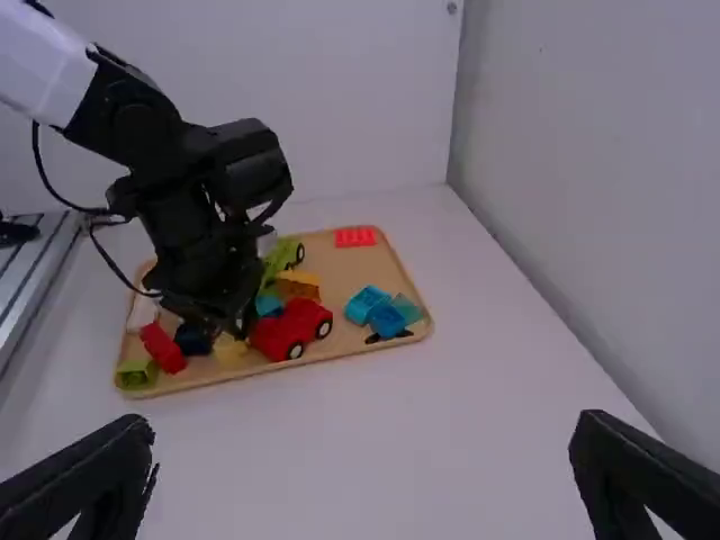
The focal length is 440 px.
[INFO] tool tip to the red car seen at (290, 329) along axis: 37.0 cm
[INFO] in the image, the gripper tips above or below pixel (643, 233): below
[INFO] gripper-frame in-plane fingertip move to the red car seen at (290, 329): 8.5 cm to the left / 21.1 cm down
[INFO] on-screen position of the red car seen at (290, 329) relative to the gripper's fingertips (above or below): above
